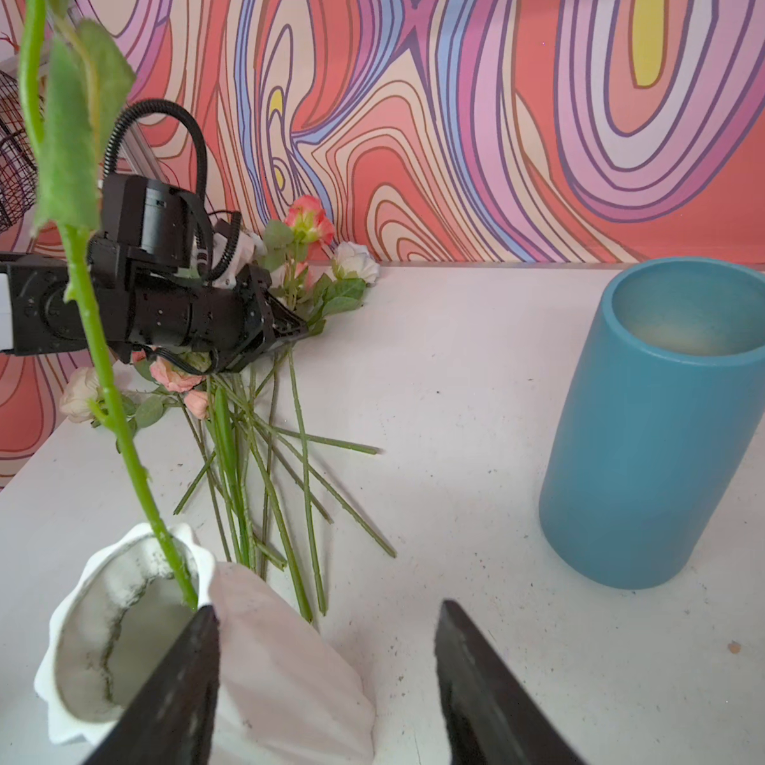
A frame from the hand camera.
Given the gripper's current pointing direction, how far ahead of the fingertips is the vase at pixel 296,710? (Unit: mm) Answer: 50 mm
Which way, and how far, should the hand shift sideways to be centered on the blue cylindrical pot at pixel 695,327? (Unit: mm) Answer: 190 mm to the right
is the vase at pixel 296,710 more right than the gripper fingers Answer: no
